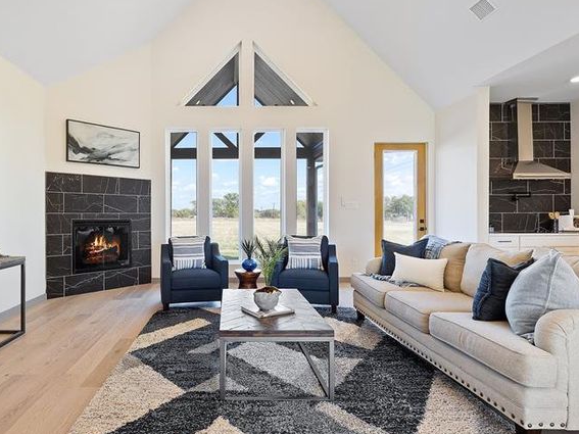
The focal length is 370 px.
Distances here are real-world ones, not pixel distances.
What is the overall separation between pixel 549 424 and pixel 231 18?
5.95 m

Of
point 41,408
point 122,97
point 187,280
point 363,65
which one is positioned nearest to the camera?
point 41,408

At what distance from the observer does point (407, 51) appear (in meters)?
5.53

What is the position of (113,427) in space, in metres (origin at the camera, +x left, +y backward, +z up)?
(0.92, -1.82, -1.10)

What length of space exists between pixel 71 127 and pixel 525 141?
6.37 m

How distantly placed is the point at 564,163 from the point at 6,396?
7.34 metres

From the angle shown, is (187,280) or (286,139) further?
(286,139)

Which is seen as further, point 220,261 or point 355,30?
point 355,30

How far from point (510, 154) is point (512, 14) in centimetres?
251

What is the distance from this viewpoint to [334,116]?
611cm

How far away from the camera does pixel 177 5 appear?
17.4ft

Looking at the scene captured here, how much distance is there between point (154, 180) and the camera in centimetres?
560

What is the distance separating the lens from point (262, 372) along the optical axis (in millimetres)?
2638

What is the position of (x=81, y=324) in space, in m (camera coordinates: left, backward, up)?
(2.13, -3.49, -1.09)

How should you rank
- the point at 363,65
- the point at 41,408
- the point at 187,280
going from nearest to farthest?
the point at 41,408
the point at 187,280
the point at 363,65

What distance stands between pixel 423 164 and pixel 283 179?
223 centimetres

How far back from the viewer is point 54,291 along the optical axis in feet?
14.4

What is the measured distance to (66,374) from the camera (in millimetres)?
2409

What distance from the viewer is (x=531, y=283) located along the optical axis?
2.32 m

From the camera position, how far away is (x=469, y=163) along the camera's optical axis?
5475 mm

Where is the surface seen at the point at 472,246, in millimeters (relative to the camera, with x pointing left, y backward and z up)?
(-1562, -3648, -259)

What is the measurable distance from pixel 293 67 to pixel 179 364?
4850mm

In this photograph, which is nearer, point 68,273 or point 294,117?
point 68,273
